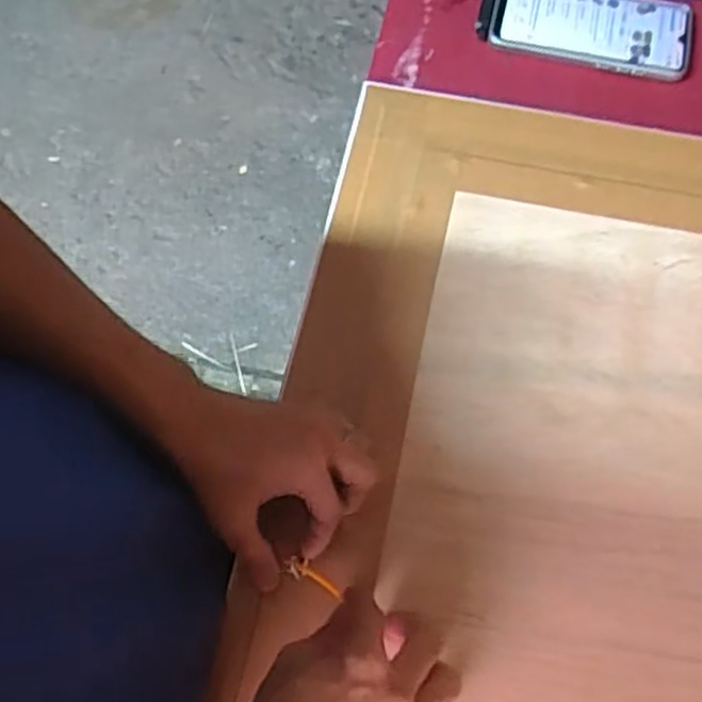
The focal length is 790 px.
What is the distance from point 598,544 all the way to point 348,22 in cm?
146.8

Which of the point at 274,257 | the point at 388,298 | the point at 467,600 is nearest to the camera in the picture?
the point at 467,600

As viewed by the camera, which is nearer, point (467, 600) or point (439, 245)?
point (467, 600)

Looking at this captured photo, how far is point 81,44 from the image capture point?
1689 mm

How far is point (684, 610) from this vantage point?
46.8 cm

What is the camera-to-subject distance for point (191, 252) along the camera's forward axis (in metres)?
1.49

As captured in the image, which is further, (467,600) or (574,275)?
(574,275)

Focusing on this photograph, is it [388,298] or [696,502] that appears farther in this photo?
[388,298]

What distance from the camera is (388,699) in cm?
38.6

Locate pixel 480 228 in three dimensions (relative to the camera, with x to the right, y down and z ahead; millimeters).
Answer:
(92, -87, 564)

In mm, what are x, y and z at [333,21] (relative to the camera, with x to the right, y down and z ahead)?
(-36, -703, 1683)

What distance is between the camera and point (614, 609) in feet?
1.54

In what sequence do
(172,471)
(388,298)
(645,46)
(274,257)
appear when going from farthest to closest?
1. (274,257)
2. (645,46)
3. (388,298)
4. (172,471)

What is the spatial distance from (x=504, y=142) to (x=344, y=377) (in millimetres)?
226

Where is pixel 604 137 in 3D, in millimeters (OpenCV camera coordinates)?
(191, -160, 596)

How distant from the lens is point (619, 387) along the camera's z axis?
521 millimetres

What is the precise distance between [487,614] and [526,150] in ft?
1.08

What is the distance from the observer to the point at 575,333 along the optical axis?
1.754ft

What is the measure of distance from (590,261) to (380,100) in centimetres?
20.1

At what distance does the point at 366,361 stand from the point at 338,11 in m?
1.41

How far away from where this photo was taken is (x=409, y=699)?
15.37 inches

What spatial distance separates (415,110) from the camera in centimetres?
60.6
